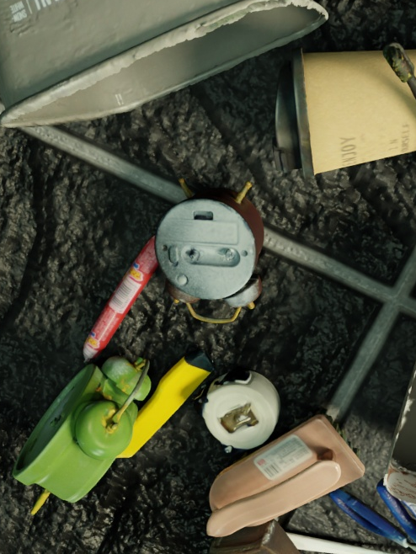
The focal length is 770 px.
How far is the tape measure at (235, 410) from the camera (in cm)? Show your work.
Edge pixels: (239, 368), (239, 449)
True size parallel to the image plane: about 7.1 cm
Size in pixels = 449 - 368 = 81 px
Distance = focal length * true size / size in pixels = 770 * 7.1 / 81 = 67.5 cm
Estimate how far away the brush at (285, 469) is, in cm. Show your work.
Edge pixels: (207, 530), (358, 457)
True size parallel to the image plane: about 14.4 cm
Size in pixels = sqrt((358 - 207)^2 + (530 - 457)^2) = 168 px
Distance = focal length * true size / size in pixels = 770 * 14.4 / 168 = 66.0 cm
